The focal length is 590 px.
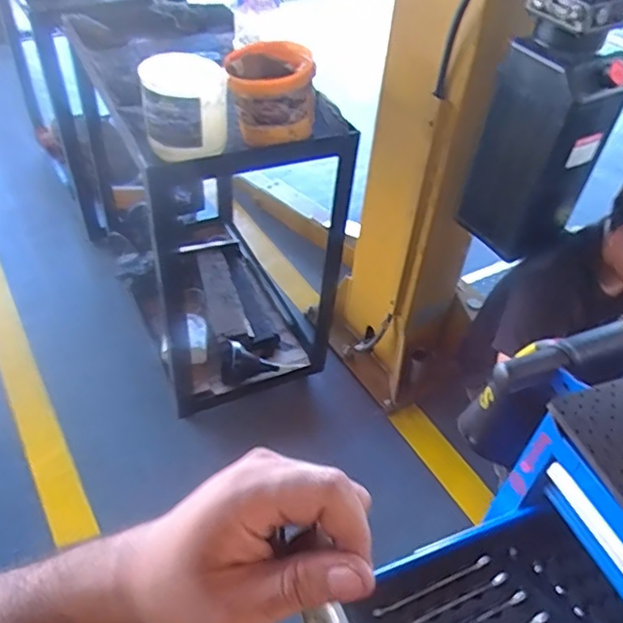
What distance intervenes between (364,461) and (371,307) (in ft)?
1.724

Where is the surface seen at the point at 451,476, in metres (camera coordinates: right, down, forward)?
(0.410, 0.483, 1.713)

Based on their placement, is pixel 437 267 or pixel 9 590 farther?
pixel 437 267

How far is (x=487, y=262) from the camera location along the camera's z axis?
2377 millimetres

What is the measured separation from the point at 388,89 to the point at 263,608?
5.147 feet

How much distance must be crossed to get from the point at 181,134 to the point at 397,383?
110.7 centimetres

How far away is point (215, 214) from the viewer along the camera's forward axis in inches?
101.30

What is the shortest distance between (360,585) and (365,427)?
166.1 centimetres

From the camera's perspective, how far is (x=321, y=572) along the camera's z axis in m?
0.238

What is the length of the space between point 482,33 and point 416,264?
2.055ft

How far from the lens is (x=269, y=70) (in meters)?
1.402

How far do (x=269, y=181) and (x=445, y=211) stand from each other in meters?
1.363

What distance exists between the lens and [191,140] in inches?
47.40

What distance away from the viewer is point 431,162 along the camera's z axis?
148.2cm

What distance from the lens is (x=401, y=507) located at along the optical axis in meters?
1.774

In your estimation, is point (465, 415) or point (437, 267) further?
point (437, 267)

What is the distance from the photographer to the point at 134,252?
2.146 meters

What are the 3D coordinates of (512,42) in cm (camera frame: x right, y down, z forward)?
(40.1, -53.5, 119.3)

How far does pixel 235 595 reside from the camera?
0.787 ft

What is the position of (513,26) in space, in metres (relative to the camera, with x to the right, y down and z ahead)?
(0.402, -0.567, 1.193)

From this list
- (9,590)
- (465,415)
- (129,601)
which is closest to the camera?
(129,601)

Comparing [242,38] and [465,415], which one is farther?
[242,38]

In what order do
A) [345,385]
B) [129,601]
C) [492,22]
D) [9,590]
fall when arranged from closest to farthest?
1. [129,601]
2. [9,590]
3. [492,22]
4. [345,385]
